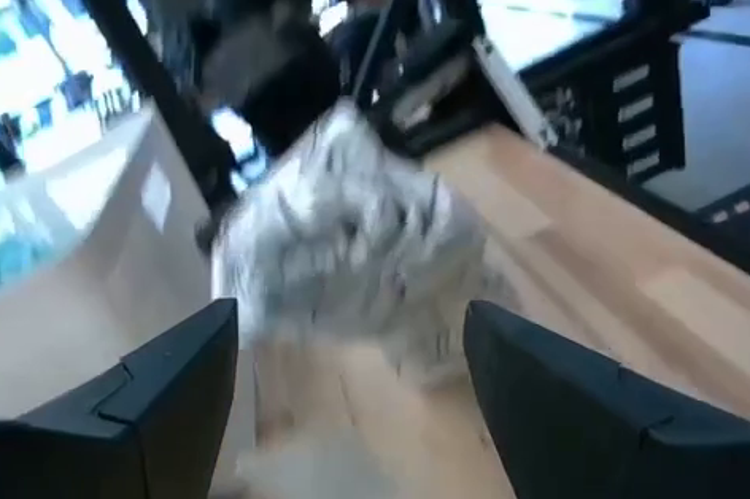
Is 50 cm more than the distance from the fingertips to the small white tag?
Yes.
